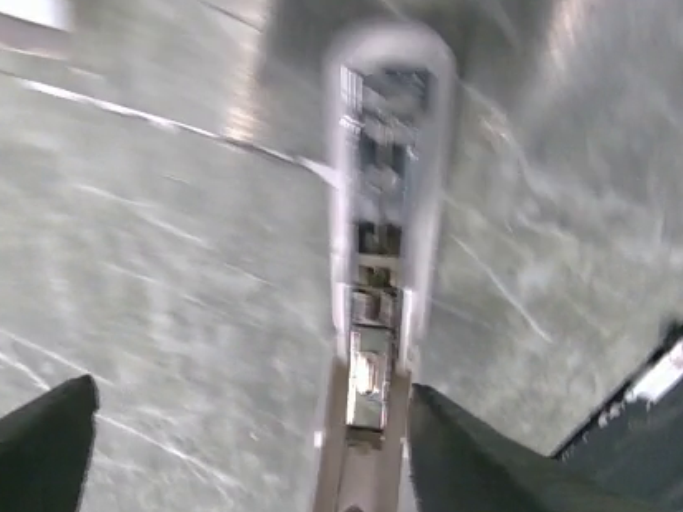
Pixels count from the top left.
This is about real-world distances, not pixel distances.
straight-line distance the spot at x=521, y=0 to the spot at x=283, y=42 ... 0.06 m
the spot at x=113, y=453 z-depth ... 0.32 m
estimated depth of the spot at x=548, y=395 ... 0.24 m
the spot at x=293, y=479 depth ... 0.31 m
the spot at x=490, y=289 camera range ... 0.21 m
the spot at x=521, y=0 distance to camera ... 0.16 m
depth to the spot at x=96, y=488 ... 0.35 m
